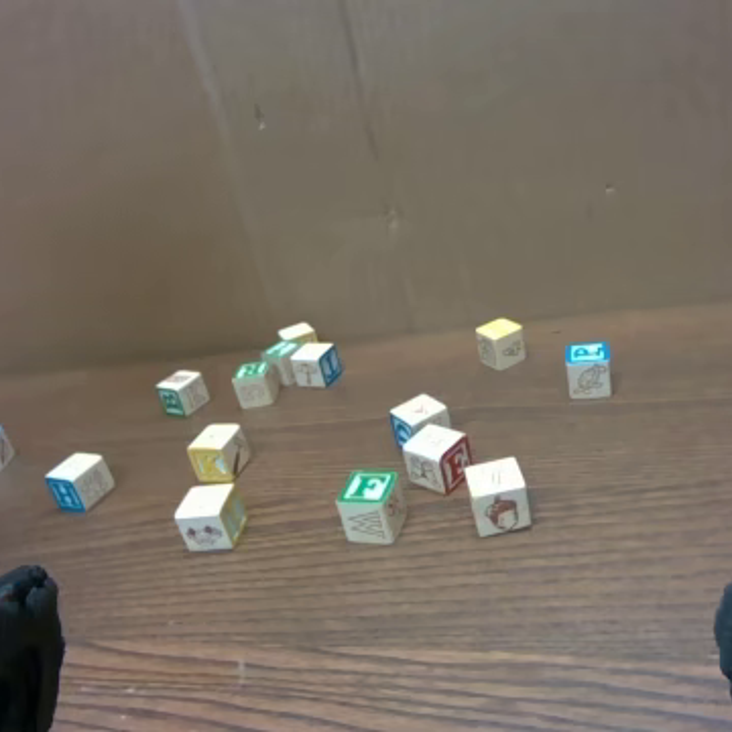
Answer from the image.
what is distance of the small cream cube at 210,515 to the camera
About 0.399 m.

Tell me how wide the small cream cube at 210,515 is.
About 0.044 m.

